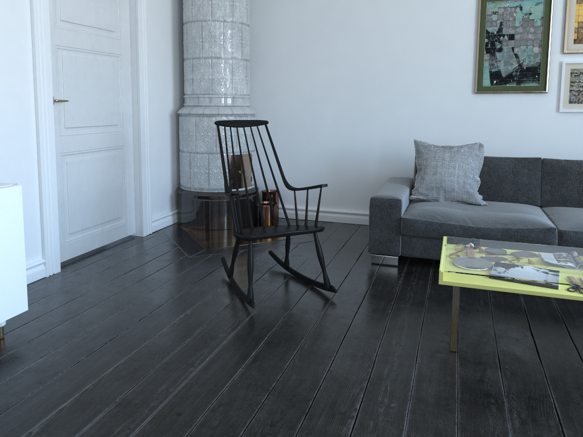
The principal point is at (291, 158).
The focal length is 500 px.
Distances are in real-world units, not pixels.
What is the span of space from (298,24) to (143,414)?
3.67 meters

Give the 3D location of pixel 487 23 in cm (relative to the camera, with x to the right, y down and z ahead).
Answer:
(163, -113, 418)

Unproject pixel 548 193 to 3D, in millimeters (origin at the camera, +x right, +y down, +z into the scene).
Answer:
(1935, 264, 3775)

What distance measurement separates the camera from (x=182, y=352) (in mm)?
2259

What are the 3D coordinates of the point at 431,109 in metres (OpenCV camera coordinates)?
(1.22, -0.43, 4.39)

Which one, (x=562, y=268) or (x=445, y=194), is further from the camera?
(x=562, y=268)

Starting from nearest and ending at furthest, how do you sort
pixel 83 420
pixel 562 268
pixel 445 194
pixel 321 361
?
pixel 83 420, pixel 321 361, pixel 445 194, pixel 562 268

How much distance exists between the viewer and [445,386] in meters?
2.00

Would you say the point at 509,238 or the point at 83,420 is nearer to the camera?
the point at 83,420

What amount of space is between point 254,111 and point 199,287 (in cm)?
199

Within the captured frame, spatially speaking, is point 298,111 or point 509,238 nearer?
point 509,238

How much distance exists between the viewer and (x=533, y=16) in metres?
4.06

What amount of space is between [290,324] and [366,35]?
2.84m

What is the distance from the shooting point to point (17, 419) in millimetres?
1780

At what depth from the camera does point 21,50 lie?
118 inches

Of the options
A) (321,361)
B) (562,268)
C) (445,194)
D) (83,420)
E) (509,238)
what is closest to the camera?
(83,420)

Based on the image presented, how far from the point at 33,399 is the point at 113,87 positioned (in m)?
2.49

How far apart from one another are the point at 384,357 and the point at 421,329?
391 millimetres

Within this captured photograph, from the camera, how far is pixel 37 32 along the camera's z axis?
3068mm

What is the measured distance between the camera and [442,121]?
437cm

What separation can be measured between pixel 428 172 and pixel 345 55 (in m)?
1.42

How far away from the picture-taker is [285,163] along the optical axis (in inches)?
192

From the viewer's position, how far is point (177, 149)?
4.70 metres
